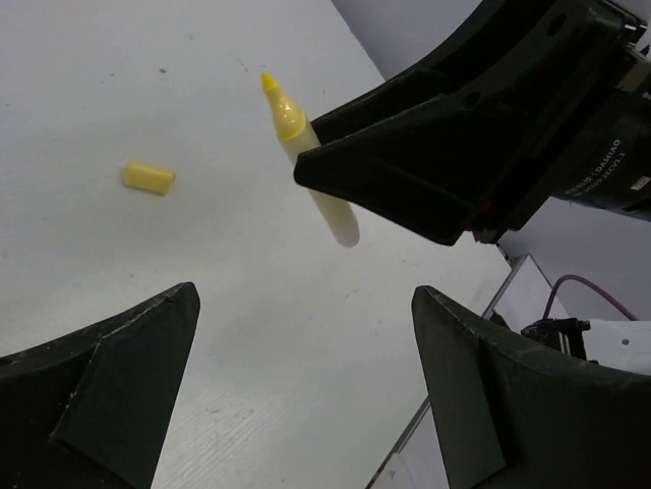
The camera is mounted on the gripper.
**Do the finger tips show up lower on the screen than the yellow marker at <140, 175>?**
yes

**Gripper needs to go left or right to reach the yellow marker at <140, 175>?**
left

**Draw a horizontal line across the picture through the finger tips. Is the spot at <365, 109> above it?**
yes

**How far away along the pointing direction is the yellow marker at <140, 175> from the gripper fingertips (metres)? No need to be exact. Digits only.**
0.20

